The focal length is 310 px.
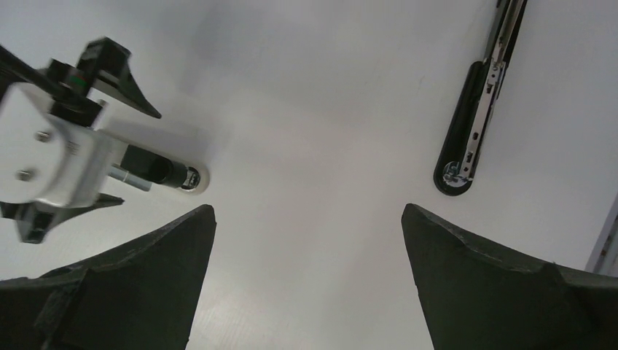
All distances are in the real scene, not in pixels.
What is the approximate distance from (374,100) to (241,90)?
0.16 metres

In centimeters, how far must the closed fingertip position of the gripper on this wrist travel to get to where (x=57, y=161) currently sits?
12.4

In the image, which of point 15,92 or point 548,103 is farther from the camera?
point 548,103

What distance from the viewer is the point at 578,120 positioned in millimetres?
352

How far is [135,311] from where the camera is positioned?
81 mm

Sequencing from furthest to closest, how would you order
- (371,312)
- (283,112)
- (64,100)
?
1. (283,112)
2. (371,312)
3. (64,100)

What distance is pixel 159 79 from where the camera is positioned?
38.6cm

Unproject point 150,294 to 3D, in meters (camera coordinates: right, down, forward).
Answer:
(-0.046, 0.034, 0.088)

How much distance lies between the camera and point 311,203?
359mm

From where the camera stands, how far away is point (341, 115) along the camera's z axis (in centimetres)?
36.8

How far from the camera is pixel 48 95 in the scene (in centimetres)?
15.2

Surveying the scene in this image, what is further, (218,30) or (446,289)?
(218,30)

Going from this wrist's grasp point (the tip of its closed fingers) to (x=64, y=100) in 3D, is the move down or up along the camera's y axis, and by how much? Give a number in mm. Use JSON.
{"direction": "up", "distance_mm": 62}

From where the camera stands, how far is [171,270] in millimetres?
102

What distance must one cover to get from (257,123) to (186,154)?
0.305 feet

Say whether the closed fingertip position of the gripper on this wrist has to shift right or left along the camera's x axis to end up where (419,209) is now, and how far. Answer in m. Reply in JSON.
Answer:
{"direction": "right", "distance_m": 0.048}

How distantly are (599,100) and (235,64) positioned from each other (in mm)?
426

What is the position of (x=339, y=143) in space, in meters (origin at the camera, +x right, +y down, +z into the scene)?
(0.032, -0.037, 0.365)

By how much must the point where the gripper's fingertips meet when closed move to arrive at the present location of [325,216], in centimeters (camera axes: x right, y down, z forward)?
(1.7, 3.0, 20.8)

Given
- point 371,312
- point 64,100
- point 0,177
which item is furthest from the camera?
point 371,312

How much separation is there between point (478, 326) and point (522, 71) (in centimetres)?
37.9

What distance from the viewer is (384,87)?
368mm

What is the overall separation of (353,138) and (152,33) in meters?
0.29

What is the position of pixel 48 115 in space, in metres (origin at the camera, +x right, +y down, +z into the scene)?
(-0.127, -0.029, 0.149)

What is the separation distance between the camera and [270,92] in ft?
1.23

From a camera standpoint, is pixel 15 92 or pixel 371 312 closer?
pixel 15 92

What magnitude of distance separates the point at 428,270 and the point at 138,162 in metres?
0.30
